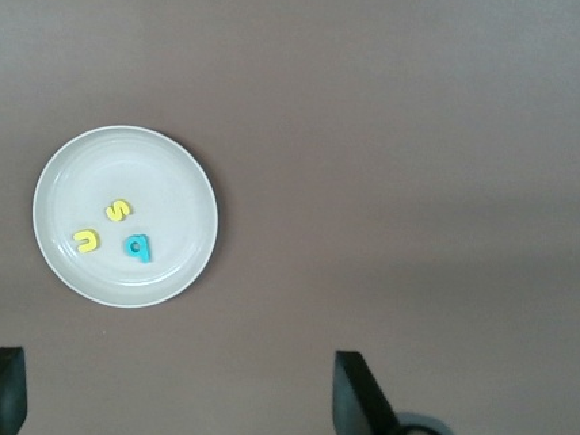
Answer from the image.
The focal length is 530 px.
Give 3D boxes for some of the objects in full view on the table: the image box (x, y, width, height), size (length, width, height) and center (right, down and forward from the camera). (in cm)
- white plate: [33, 126, 185, 182], [19.5, 19.2, 1.7], [-17.7, 0.0, 55.4] cm

